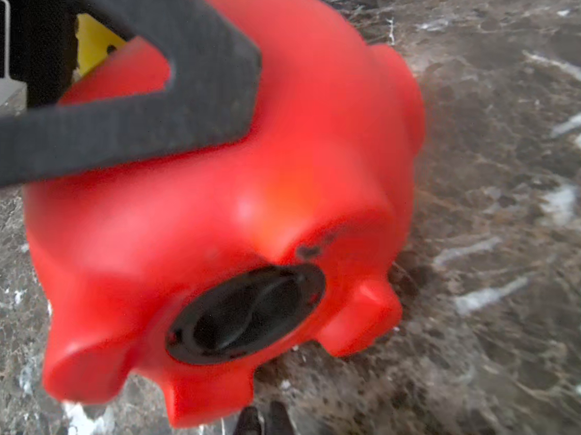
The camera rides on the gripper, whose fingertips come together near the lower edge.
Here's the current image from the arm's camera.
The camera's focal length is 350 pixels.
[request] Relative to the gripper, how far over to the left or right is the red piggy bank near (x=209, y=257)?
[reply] 0.4 inches to the left
